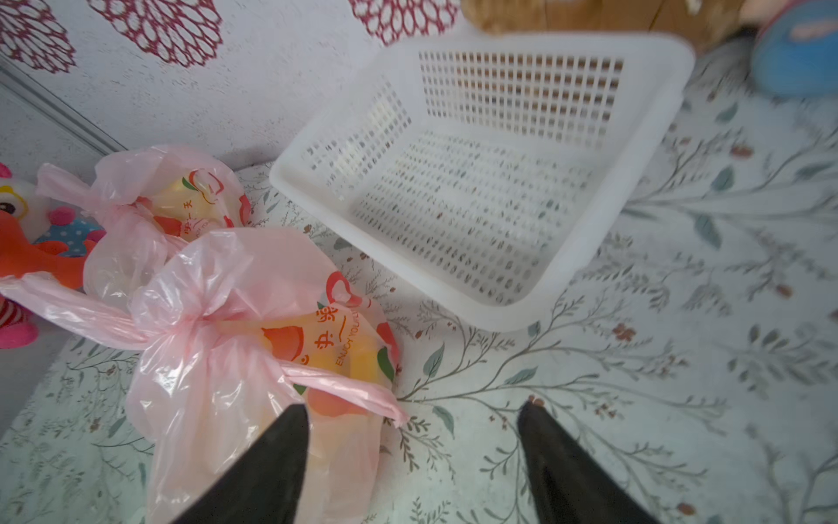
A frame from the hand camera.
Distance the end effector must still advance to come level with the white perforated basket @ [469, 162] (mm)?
339
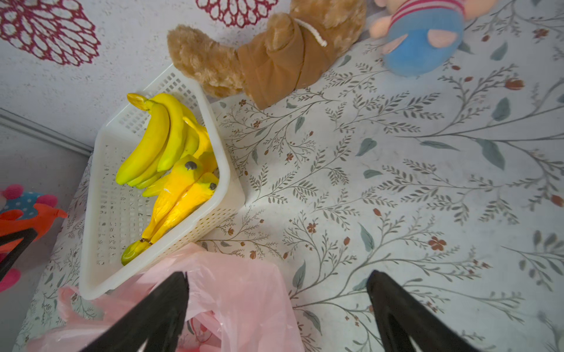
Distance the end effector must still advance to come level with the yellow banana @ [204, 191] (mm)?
144
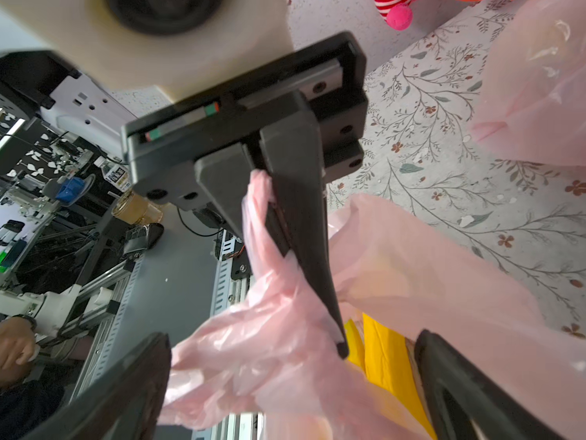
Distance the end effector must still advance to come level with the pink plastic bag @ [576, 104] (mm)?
169
